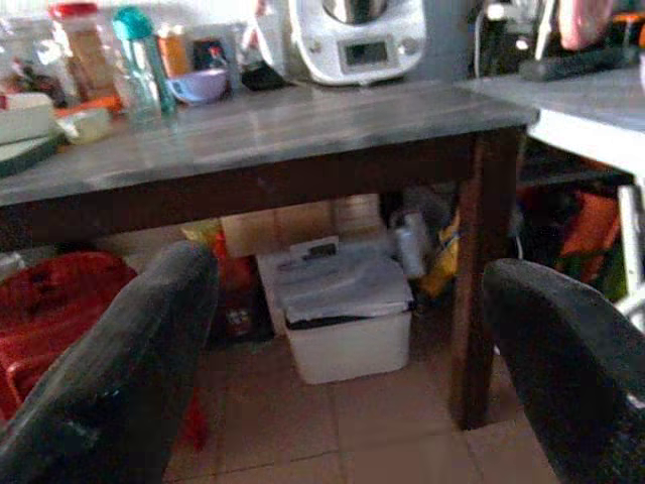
### Estimate depth: the spot at pixel <58, 301>. Use cm.
76.7

### How far away from the viewer does the spot at pixel <411, 469> sit? Use cm.
85.0

### Give me the range from the camera to the spot at pixel <149, 368>. Use cm.
6.3

### Guess how far the spot at pixel <81, 29> is from the lens. Use cm.
92.8

### Say which is nearer to the lens: the spot at pixel <167, 103> or the spot at pixel <231, 328>.
spot at pixel <167, 103>

### how far apart the spot at pixel <58, 301> and the spot at pixel <149, 368>
Use cm.
85.8

### What's the range from the camera to the spot at pixel <596, 200>? Use cm.
95.6

